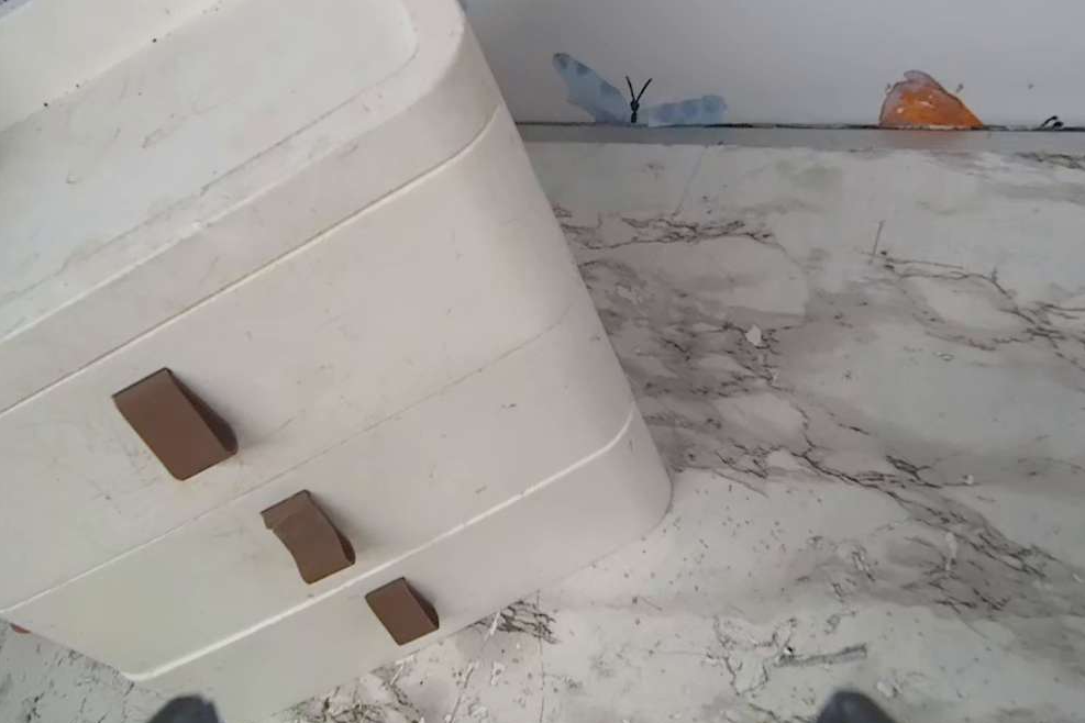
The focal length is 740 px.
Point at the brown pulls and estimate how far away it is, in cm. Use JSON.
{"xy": [175, 424], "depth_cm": 23.1}
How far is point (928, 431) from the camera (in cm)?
34.3
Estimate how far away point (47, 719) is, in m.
0.441
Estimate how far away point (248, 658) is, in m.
0.341
